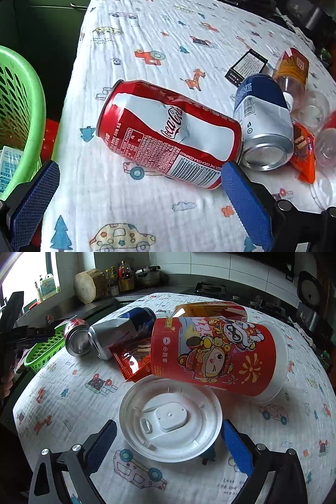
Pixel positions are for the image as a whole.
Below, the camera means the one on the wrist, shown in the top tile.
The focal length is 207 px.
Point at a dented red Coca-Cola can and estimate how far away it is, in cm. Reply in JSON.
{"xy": [169, 134], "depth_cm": 14.2}
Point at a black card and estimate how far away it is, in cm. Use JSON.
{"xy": [245, 65], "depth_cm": 30.4}
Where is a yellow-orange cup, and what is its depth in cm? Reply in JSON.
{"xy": [292, 67], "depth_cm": 26.3}
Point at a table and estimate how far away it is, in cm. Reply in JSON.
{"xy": [155, 239], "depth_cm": 14.1}
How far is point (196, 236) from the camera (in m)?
0.147
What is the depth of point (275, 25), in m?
0.626
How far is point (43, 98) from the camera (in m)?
0.194
